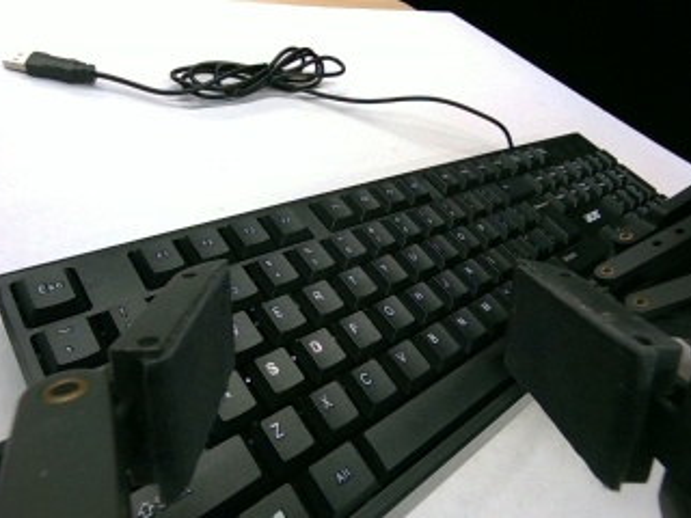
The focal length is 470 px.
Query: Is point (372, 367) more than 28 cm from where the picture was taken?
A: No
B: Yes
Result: A
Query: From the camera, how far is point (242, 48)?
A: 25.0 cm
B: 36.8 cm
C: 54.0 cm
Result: B
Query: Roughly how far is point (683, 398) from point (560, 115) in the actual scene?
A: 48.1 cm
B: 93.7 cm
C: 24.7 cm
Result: A
